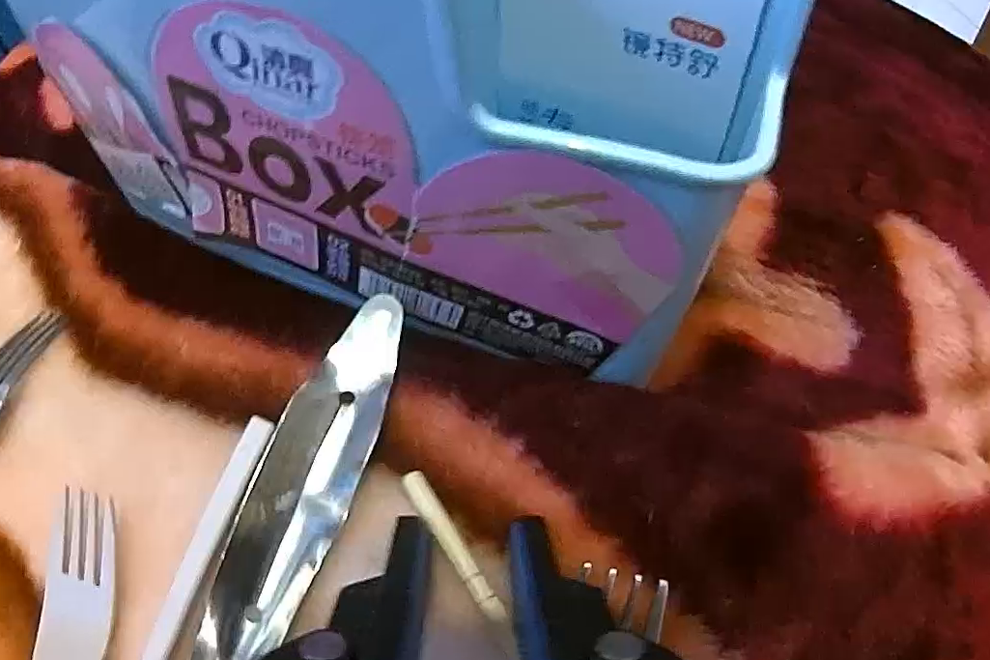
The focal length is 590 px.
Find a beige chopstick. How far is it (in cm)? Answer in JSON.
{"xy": [449, 541], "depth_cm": 12.4}
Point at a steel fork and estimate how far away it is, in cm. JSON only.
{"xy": [625, 594], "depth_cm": 11.6}
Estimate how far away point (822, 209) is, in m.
0.160
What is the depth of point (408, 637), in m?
0.084
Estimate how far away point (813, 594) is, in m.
0.112
